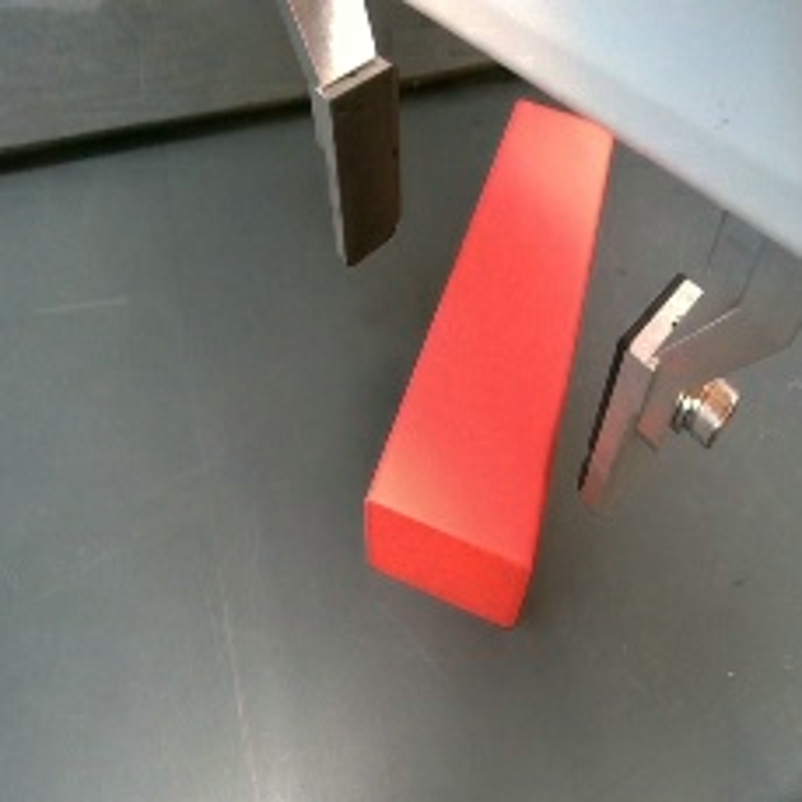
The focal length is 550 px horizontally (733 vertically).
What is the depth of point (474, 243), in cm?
17.2
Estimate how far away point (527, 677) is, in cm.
13.6
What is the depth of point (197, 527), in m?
0.149
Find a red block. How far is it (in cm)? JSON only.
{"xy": [457, 499], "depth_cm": 12.7}
